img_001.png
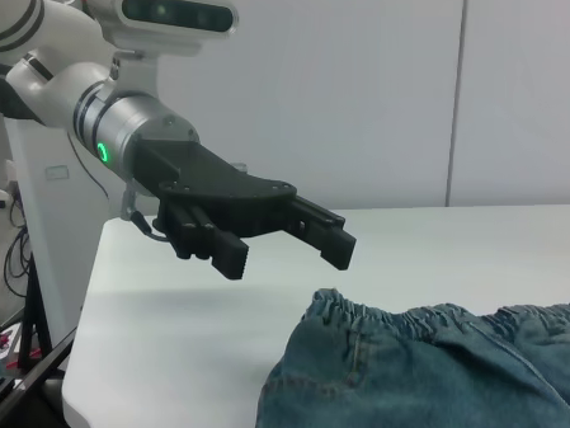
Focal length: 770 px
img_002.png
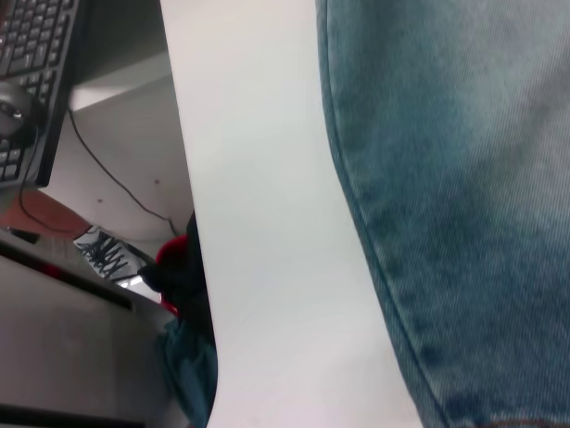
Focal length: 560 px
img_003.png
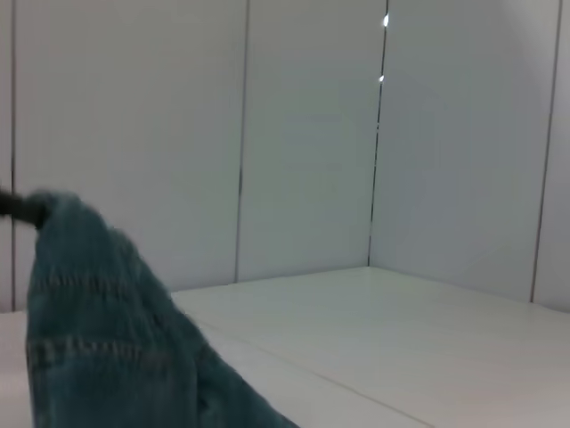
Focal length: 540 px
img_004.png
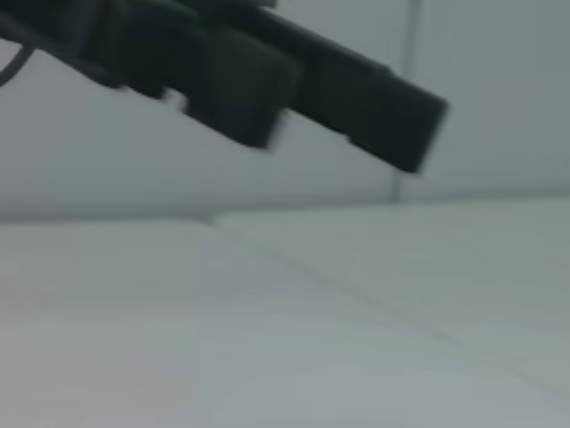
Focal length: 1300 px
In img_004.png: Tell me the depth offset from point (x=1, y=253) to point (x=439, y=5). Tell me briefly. Along the optical axis, point (x=439, y=5) is offset behind point (x=1, y=253) by 142 mm.
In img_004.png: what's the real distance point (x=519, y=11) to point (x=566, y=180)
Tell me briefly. The estimated distance from point (x=566, y=180) to point (x=519, y=11) is 193 mm.
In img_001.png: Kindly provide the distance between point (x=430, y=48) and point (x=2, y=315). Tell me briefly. The segment joining point (x=430, y=48) and point (x=2, y=315) has a length of 1645 mm.
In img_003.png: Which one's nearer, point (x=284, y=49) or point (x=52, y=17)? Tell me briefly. Looking at point (x=284, y=49) and point (x=52, y=17), the camera sits closer to point (x=52, y=17).
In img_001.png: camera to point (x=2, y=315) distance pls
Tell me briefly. From the lens, point (x=2, y=315) is about 2095 mm away.
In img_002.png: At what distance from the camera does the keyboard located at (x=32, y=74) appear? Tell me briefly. The keyboard located at (x=32, y=74) sits 658 mm from the camera.
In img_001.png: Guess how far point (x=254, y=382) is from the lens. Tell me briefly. Measured from the camera, point (x=254, y=382) is 498 mm away.
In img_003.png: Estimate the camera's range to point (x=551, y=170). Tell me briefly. The distance from the camera to point (x=551, y=170) is 936 mm.
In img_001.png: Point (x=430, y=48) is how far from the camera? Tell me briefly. From where the picture was taken, point (x=430, y=48) is about 817 mm away.
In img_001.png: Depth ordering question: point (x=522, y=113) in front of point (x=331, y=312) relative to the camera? No.
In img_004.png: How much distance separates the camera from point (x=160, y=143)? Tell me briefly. From where the picture was taken, point (x=160, y=143) is about 932 mm away.
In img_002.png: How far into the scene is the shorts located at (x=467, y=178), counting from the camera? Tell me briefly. The shorts located at (x=467, y=178) sits 232 mm from the camera.
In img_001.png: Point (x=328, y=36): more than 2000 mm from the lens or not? No.
